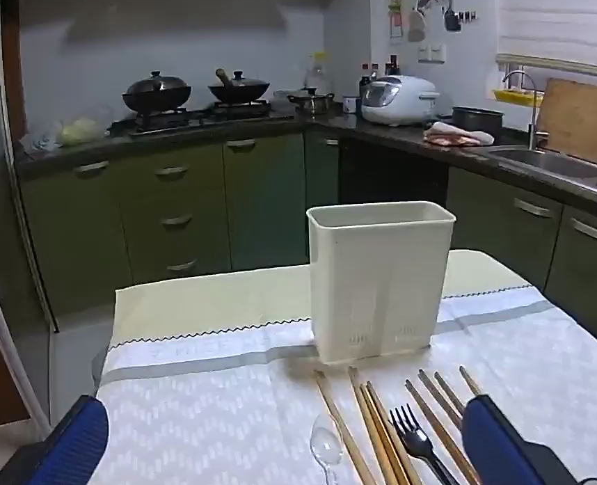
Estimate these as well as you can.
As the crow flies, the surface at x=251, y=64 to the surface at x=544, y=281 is 194 cm.
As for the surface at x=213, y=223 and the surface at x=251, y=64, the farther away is the surface at x=251, y=64.
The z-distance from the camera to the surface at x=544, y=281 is 99 cm.
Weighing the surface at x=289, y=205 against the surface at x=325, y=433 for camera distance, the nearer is the surface at x=325, y=433.
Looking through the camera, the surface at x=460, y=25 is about 167 cm away.
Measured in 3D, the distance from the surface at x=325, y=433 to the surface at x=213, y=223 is 164 cm.
